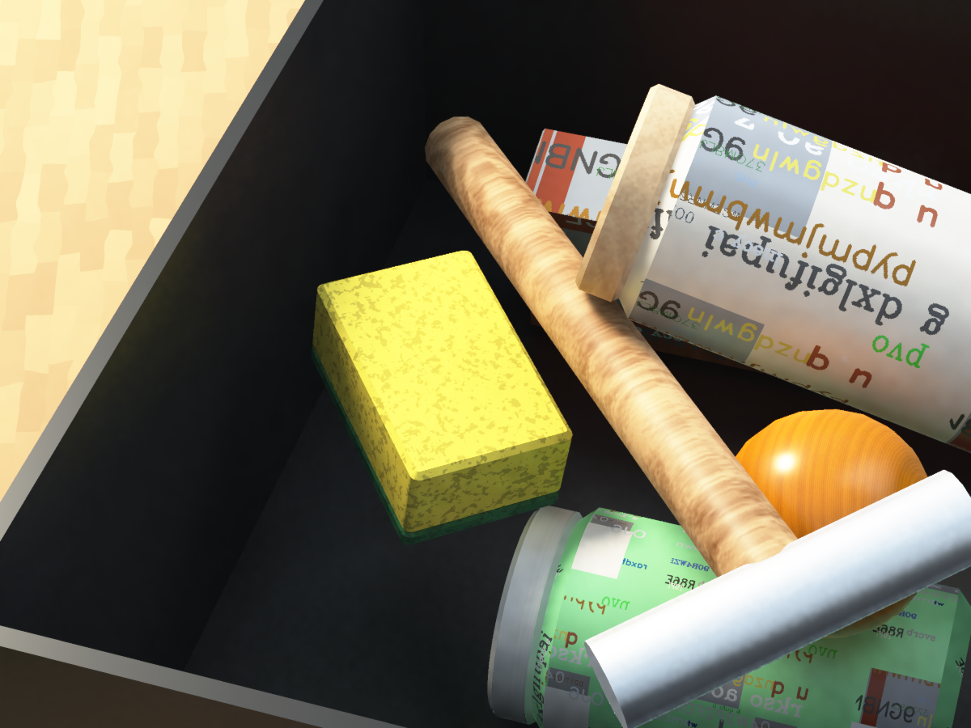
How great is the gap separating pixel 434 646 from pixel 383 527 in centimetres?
5.8

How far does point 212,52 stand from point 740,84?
0.27 m

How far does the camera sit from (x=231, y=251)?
2.441 feet

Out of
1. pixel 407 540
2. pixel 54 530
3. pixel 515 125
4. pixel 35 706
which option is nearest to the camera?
pixel 35 706

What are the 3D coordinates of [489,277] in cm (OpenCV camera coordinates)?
(0.1, -3.5, 92.9)

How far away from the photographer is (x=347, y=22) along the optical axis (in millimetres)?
815

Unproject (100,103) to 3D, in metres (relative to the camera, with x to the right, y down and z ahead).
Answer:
(-0.171, -0.116, 1.014)

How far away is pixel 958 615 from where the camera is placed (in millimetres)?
708

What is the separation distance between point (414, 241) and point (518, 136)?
6.1cm

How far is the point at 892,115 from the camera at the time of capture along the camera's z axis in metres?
0.88

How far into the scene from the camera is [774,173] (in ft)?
2.26

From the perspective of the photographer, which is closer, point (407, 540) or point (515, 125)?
point (407, 540)

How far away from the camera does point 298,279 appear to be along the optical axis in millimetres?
822

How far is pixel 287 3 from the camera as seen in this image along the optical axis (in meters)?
1.07

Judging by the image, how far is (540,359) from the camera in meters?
0.90

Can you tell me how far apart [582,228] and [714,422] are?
0.315 ft

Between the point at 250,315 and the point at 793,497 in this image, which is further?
the point at 250,315

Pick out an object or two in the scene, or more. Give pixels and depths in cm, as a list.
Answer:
- sponge (438, 396): 72.7 cm
